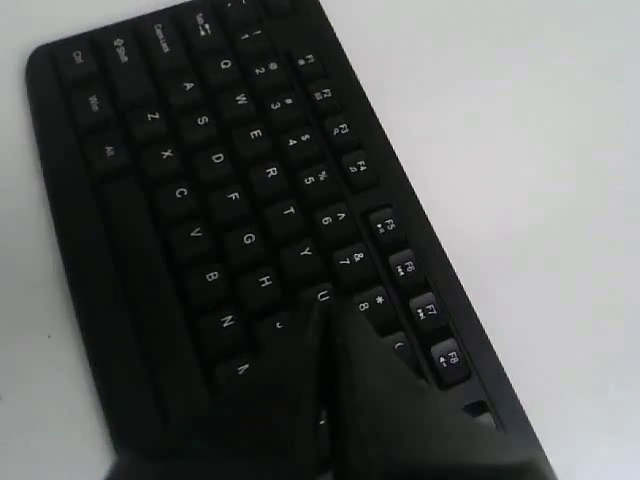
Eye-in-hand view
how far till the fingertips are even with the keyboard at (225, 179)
around 101 mm
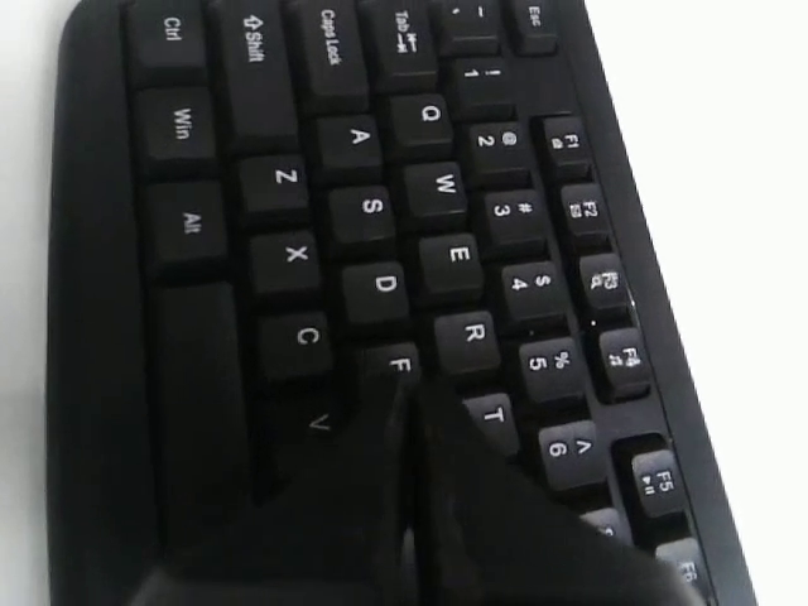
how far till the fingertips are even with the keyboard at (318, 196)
around 44 mm
